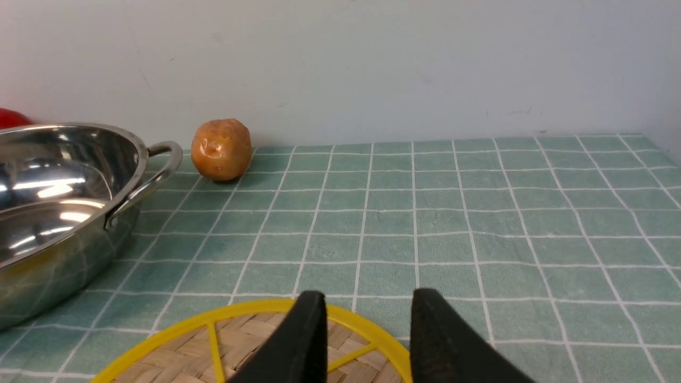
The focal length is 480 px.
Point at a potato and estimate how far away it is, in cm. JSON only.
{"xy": [222, 149], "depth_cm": 47.6}
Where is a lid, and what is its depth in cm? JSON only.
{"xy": [213, 346], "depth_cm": 29.4}
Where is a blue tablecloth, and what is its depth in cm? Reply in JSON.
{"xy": [479, 223], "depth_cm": 40.2}
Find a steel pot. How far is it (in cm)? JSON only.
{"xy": [64, 213], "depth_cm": 46.7}
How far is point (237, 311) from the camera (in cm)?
31.8
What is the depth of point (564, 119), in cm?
51.5
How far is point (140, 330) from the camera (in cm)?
33.8
